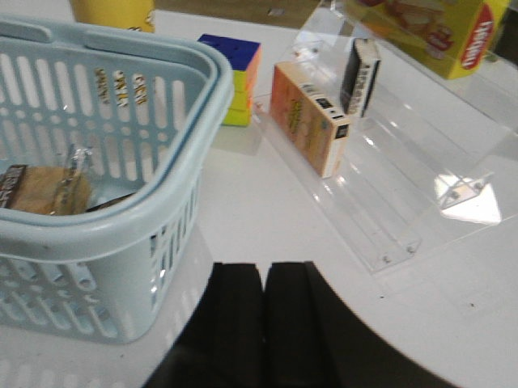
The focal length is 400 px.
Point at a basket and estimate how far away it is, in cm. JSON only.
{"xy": [87, 276], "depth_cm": 26.3}
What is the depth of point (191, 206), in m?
0.390
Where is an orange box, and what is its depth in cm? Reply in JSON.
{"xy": [447, 34], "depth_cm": 39.1}
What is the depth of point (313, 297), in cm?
9.3
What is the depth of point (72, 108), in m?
0.402
